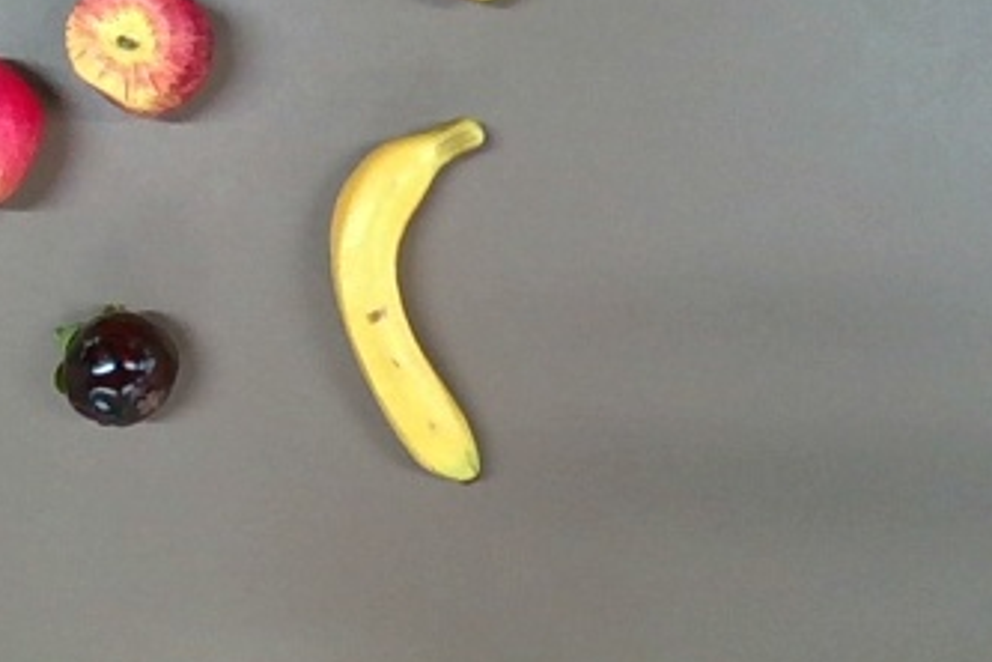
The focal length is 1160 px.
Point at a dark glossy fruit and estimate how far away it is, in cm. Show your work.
Location: (117, 368)
Edge pixels: (61, 366), (177, 366)
Span in pixels = 177 - 61 = 116 px
Real span ≈ 6.0 cm
Depth = focal length × real span / span in pixels = 1160 × 6.0 / 116 = 60.0 cm
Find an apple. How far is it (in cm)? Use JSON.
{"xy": [138, 40], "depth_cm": 55.0}
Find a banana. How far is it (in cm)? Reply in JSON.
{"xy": [391, 180], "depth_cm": 58.7}
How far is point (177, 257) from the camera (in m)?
0.633
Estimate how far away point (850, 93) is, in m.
0.602
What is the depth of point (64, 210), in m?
0.631
